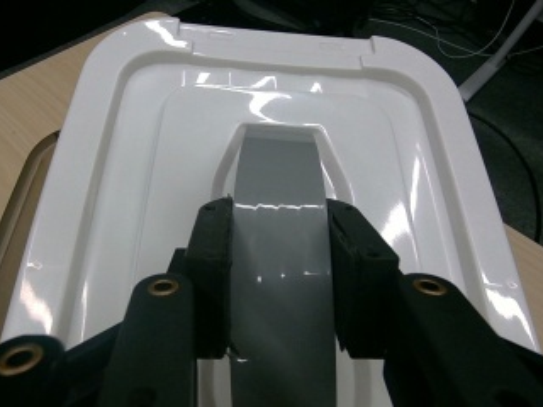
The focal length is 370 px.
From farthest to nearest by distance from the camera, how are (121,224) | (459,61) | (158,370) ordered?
(459,61) > (121,224) > (158,370)

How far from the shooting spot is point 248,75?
0.164 metres

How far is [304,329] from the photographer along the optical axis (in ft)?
0.276

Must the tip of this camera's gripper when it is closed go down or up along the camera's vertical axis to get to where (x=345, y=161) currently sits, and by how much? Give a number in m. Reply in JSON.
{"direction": "up", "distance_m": 0.025}

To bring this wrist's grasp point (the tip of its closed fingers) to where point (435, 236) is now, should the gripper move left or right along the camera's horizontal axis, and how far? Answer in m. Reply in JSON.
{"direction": "right", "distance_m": 0.059}

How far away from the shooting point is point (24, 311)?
0.285 feet

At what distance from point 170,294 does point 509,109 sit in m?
1.954

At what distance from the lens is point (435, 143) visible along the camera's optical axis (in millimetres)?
160

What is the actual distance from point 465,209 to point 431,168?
0.027 m

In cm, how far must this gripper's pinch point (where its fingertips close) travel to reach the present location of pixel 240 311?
3.3

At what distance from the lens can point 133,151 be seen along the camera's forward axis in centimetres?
13.3

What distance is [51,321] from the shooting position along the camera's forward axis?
0.286 ft

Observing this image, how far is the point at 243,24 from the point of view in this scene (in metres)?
1.625

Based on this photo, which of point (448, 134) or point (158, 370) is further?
point (448, 134)

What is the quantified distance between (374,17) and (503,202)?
1.122m

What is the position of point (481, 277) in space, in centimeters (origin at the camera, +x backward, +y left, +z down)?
(-11.8, -6.4, 2.3)

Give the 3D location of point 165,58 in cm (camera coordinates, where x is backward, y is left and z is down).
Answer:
(-15.9, 4.7, -6.4)

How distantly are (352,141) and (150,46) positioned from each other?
0.316 ft

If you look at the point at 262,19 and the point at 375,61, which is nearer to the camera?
the point at 375,61

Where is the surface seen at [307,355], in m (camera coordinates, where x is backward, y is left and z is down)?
(-0.083, -0.008, 0.034)

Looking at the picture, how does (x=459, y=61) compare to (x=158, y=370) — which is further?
(x=459, y=61)

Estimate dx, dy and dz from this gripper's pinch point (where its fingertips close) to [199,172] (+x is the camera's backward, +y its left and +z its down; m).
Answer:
(-0.020, 0.026, -0.020)

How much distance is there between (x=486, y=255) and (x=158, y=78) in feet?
0.466

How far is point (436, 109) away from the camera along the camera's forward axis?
0.166m

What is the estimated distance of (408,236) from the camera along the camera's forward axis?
13.5 cm

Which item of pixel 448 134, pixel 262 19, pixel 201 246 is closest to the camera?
pixel 201 246

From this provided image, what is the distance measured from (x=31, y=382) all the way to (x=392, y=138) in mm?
152
